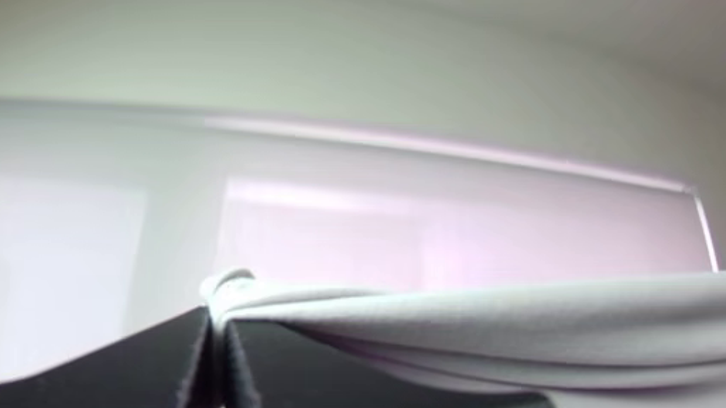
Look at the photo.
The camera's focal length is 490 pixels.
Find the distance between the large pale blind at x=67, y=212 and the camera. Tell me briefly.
75.6 centimetres or so.
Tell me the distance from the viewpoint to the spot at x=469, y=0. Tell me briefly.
Depth: 114.5 centimetres.
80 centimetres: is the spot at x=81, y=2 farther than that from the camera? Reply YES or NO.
YES.
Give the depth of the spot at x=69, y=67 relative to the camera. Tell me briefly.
Depth: 90.6 centimetres.
